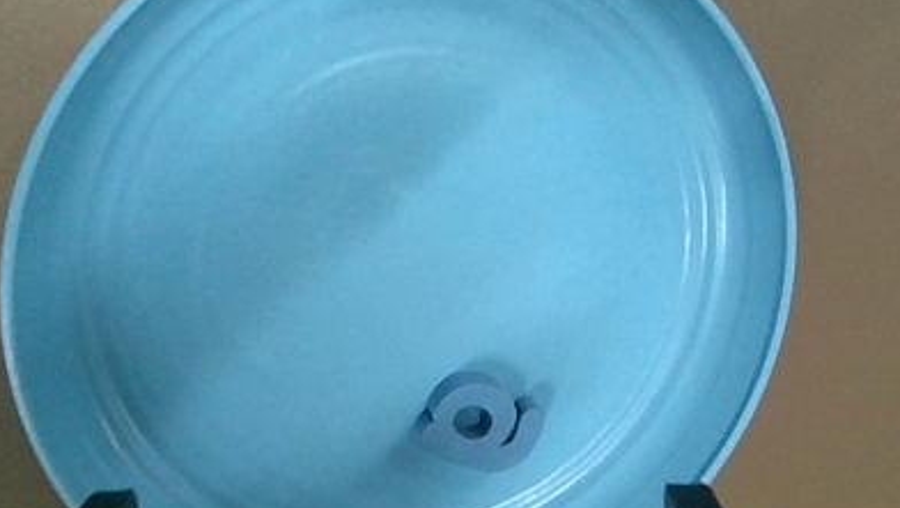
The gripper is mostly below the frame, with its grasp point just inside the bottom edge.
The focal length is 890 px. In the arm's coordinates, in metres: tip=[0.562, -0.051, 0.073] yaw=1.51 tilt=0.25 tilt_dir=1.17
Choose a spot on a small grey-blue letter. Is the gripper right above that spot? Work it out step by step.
Small grey-blue letter: pixel (483, 421)
Where the gripper would land: (353, 348)
Error right in the image ≈ 0.034 m
Error up in the image ≈ -0.023 m
Image right, in the arm's axes = (cos(yaw), sin(yaw)) = (cos(1.51), sin(1.51)) = (0.061, 0.998)
Image up, in the arm's axes = (-sin(yaw), cos(yaw)) = (-0.998, 0.061)
Move = error right × image right + error up × image up = 0.034 × (0.061, 0.998) + (-0.023) × (-0.998, 0.061) = (0.025, 0.033) m
Goal = tip + move = (0.562, -0.051) + (0.025, 0.033) = (0.587, -0.018) m
Distance to move = √(0.025² + 0.033²) = 0.041 m
Lined up (within 0.02 m)? 0.041 ≥ 0.02, so no
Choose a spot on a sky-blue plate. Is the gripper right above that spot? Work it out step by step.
Sky-blue plate: pixel (184, 173)
Where the gripper would land: (353, 348)
Error right in the image ≈ -0.039 m
Error up in the image ≈ 0.051 m
Image right, in the arm's axes = (cos(yaw), sin(yaw)) = (cos(1.51), sin(1.51)) = (0.061, 0.998)
Image up, in the arm's axes = (-sin(yaw), cos(yaw)) = (-0.998, 0.061)
Move = error right × image right + error up × image up = -0.039 × (0.061, 0.998) + 0.051 × (-0.998, 0.061) = (-0.053, -0.036) m
Goal = tip + move = (0.562, -0.051) + (-0.053, -0.036) = (0.509, -0.087) m
Distance to move = √((-0.053)² + (-0.036)²) = 0.064 m
Lined up (within 0.02 m)? 0.064 ≥ 0.02, so no
